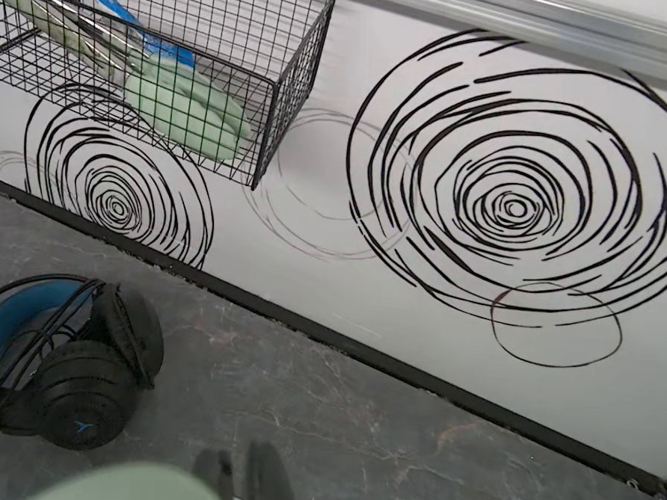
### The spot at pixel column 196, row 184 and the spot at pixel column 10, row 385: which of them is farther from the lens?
The spot at pixel column 196, row 184

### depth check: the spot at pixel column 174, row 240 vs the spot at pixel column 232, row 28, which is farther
The spot at pixel column 174, row 240

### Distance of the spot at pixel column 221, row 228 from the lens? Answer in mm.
Approximately 657 millimetres

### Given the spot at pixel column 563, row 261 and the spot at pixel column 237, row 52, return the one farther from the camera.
The spot at pixel column 563, row 261

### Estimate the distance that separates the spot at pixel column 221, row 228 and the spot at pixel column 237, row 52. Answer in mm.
Approximately 250 millimetres

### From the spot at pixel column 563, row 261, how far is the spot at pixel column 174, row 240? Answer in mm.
Approximately 469 millimetres

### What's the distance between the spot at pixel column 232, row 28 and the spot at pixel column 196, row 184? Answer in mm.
Approximately 227 millimetres

